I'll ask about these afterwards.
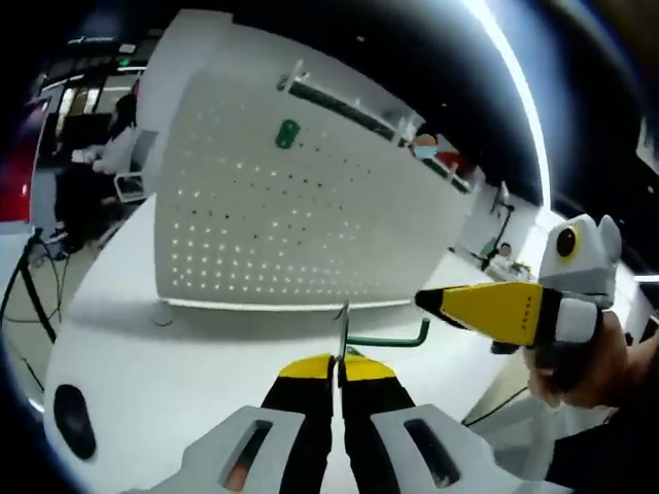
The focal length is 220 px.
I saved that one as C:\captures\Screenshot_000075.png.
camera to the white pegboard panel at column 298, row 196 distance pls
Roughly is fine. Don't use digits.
Thirty-three centimetres

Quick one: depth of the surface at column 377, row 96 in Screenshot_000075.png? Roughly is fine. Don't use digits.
Two hundred sixty-three centimetres

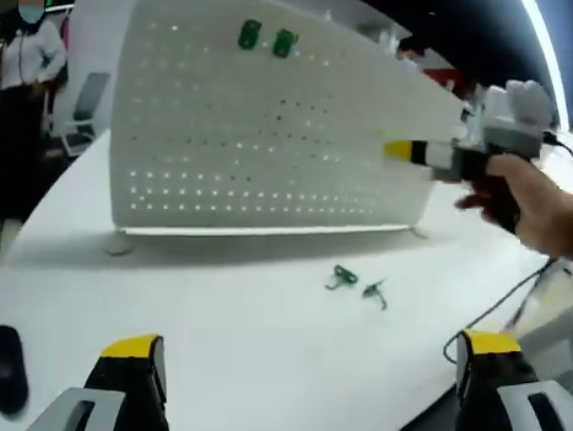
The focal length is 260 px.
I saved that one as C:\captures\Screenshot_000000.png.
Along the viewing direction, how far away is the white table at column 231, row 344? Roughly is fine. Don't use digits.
Twenty-five centimetres

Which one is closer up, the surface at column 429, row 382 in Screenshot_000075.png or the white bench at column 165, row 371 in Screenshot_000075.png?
The white bench at column 165, row 371 in Screenshot_000075.png

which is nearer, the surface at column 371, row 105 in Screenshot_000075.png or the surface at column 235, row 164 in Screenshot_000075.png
The surface at column 235, row 164 in Screenshot_000075.png

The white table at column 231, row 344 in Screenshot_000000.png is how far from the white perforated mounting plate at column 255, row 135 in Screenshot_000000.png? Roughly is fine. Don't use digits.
Twenty-eight centimetres

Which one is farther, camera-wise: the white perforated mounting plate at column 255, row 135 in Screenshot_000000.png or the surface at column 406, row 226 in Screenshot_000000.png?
The surface at column 406, row 226 in Screenshot_000000.png

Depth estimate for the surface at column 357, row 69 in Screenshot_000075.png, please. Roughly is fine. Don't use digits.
Two hundred thirty centimetres

